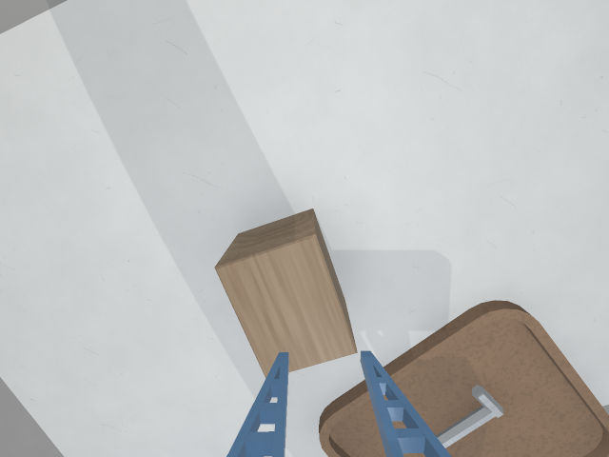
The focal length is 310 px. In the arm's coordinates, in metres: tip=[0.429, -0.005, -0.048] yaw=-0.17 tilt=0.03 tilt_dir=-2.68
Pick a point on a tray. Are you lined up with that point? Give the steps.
Tray: pixel (495, 365)
Going straight down, the gripper lands at: (321, 321)
Error right in the image ≈ 0.129 m
Error up in the image ≈ -0.072 m
Image right, in the arm's axes = (cos(yaw), sin(yaw)) = (cos(-0.17), sin(-0.17)) = (0.986, -0.169)
Image up, in the arm's axes = (-sin(yaw), cos(yaw)) = (0.169, 0.986)
Move = error right * image right + error up * image up = 0.129 * (0.986, -0.169) + (-0.072) * (0.169, 0.986) = (0.115, -0.093) m
Goal = tip + move = (0.429, -0.005) + (0.115, -0.093) = (0.544, -0.098) m
Distance to move = sqrt(0.115^2 + (-0.093)^2) = 0.148 m
Lined up (within 0.02 m)? 0.148 >= 0.02, so no
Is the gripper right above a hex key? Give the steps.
Hex key: pixel (472, 418)
Going straight down, the gripper lands at: (321, 321)
Error right in the image ≈ 0.116 m
Error up in the image ≈ -0.115 m
Image right, in the arm's axes = (cos(yaw), sin(yaw)) = (cos(-0.17), sin(-0.17)) = (0.986, -0.169)
Image up, in the arm's axes = (-sin(yaw), cos(yaw)) = (0.169, 0.986)
Move = error right * image right + error up * image up = 0.116 * (0.986, -0.169) + (-0.115) * (0.169, 0.986) = (0.095, -0.133) m
Goal = tip + move = (0.429, -0.005) + (0.095, -0.133) = (0.524, -0.138) m
Distance to move = sqrt(0.095^2 + (-0.133)^2) = 0.163 m
Lined up (within 0.02 m)? 0.163 >= 0.02, so no
